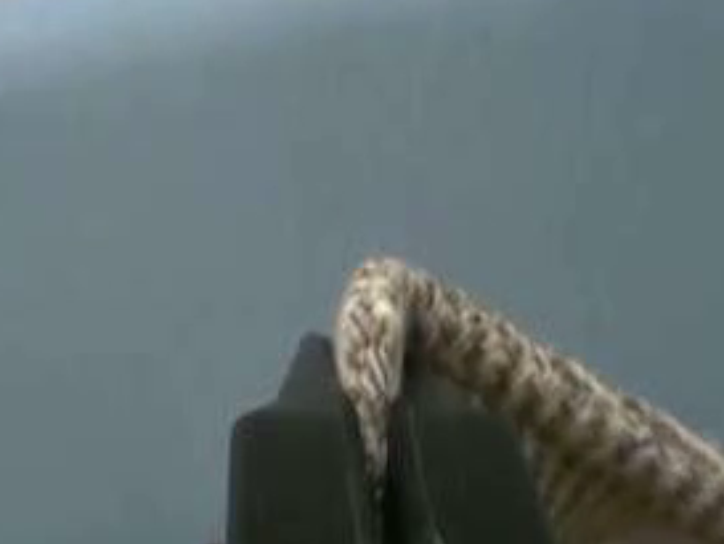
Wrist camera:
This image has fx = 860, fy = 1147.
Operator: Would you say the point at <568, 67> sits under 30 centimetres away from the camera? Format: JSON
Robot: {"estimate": false}
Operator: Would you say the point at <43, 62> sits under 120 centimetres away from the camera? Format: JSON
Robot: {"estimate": true}
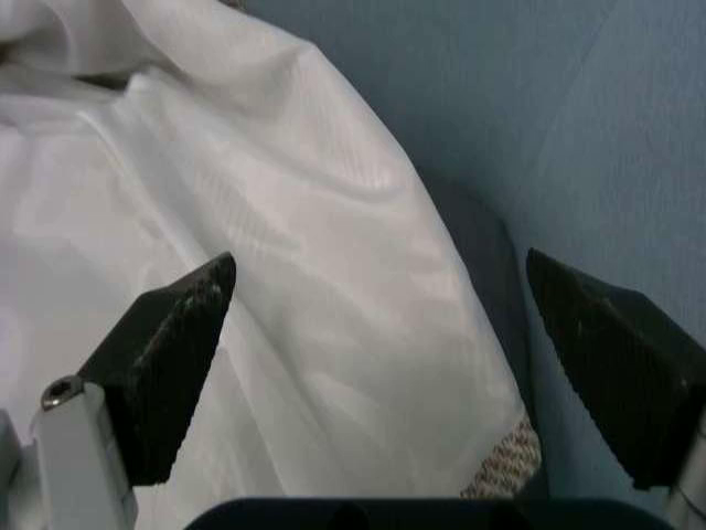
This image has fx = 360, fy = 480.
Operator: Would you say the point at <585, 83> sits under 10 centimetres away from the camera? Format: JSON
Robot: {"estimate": false}
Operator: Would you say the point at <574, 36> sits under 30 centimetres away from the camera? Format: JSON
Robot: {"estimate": true}
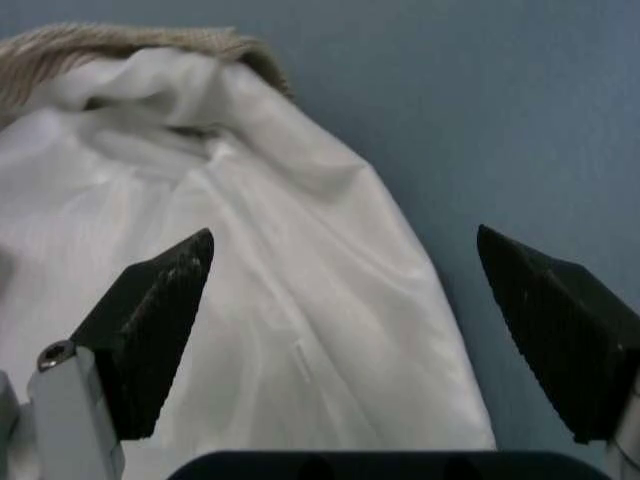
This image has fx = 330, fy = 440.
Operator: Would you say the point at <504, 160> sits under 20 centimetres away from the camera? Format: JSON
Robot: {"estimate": false}
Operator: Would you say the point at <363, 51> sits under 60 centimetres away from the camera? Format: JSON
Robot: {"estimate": true}
